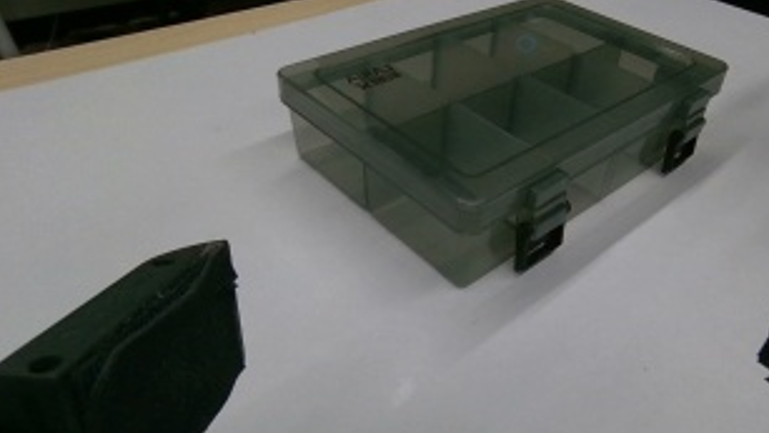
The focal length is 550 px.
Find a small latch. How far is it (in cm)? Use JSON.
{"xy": [544, 211], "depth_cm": 21.6}
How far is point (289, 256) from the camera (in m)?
0.23
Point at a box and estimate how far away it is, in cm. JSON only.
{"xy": [479, 121], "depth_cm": 23.7}
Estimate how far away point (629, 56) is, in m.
0.31
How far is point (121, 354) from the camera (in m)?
0.06
